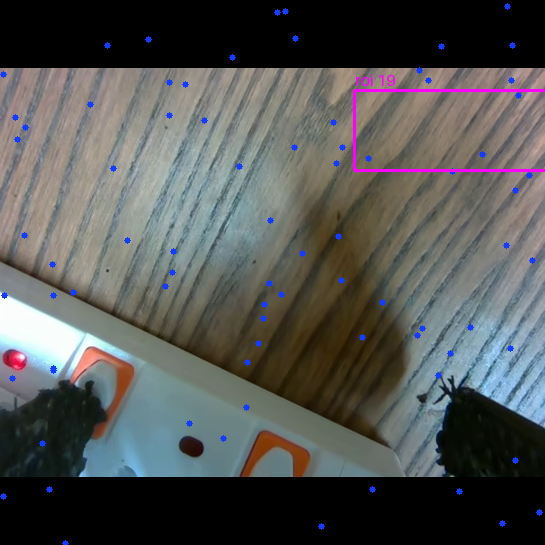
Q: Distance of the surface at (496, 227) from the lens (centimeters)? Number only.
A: 10.7
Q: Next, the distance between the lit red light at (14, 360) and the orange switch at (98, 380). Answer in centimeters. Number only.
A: 2.4
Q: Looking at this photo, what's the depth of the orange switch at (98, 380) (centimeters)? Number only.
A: 10.1
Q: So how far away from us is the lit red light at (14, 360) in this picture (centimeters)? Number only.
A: 10.1
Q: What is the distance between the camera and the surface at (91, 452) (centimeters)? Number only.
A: 10.0
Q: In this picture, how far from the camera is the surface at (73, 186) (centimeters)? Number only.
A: 11.7
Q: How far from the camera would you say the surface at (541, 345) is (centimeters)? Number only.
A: 11.0
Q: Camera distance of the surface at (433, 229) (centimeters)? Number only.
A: 10.8
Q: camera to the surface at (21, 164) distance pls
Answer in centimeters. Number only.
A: 11.7
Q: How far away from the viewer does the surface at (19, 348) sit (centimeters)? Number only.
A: 10.2
